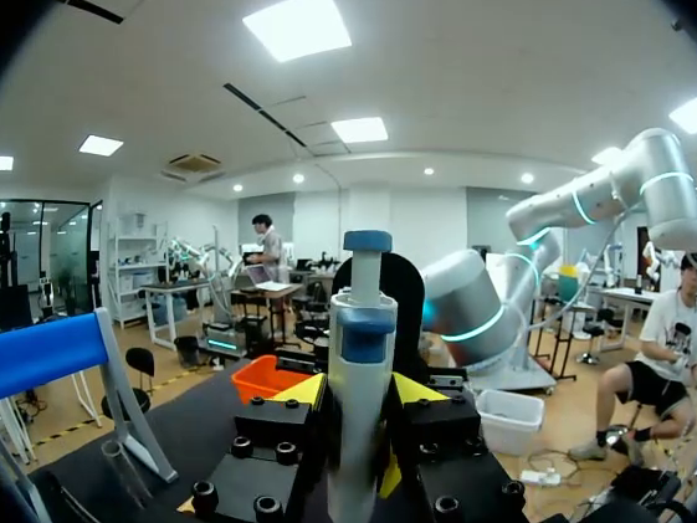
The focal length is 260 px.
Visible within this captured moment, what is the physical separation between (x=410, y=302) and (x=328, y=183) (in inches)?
206.33

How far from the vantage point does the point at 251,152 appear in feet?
11.589

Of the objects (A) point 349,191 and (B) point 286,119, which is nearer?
(B) point 286,119

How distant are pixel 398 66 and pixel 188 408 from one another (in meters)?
2.431

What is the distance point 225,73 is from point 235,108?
0.640 meters

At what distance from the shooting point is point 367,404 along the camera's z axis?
10.4cm

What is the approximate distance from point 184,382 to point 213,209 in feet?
15.694

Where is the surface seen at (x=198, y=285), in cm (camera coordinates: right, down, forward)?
(-186.3, 26.9, 288.5)

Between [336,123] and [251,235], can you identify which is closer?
[336,123]

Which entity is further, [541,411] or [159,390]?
[159,390]

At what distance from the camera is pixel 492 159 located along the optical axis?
3250 mm

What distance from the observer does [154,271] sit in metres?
4.047

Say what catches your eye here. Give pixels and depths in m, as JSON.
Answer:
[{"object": "pipette", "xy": [359, 378], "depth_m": 0.103}]

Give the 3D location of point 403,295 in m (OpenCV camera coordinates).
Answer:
(0.038, 0.023, 0.180)

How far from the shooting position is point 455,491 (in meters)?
0.046

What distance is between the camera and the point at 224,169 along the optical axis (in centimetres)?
410.9

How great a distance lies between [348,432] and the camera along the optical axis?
10.5 centimetres

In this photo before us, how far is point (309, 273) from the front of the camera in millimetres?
4392
